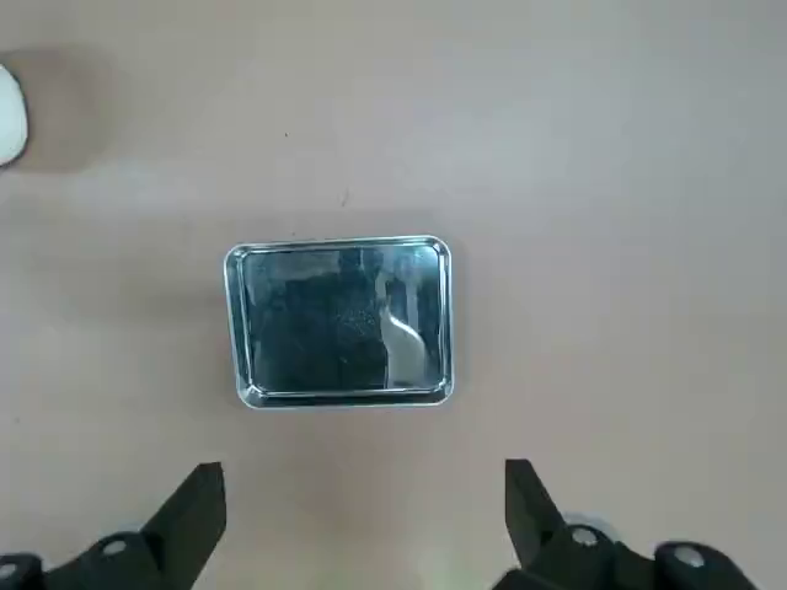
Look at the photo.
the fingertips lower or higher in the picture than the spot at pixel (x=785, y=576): Higher.
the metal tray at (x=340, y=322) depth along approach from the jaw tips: 42.2 centimetres.
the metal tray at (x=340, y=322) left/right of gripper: Left.
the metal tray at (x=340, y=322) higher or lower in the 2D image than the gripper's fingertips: Higher.
